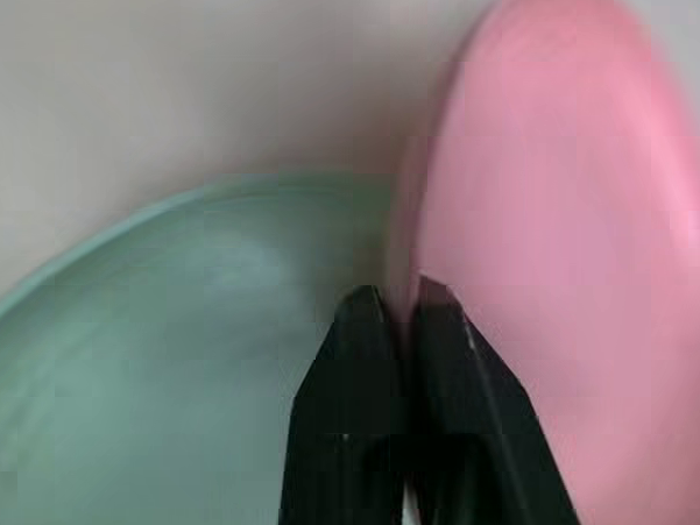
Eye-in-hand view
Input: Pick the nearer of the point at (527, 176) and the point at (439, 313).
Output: point at (439, 313)
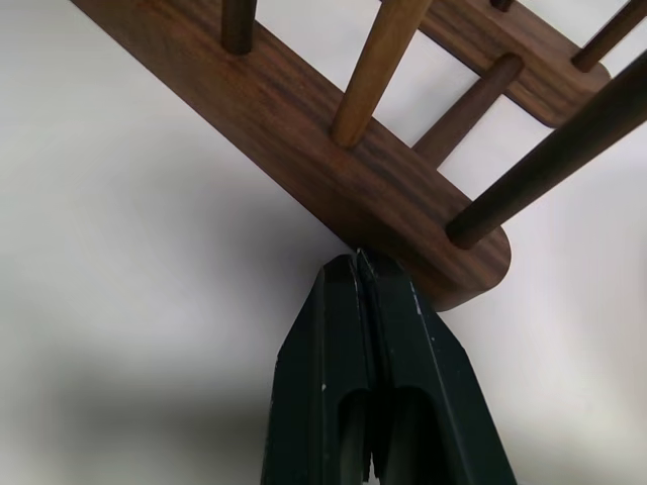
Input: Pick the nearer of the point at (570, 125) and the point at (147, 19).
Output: point at (570, 125)
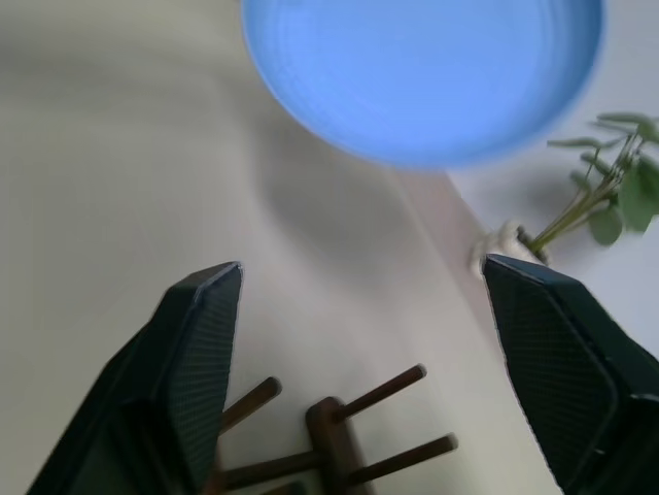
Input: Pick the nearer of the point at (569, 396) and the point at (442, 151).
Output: point at (569, 396)
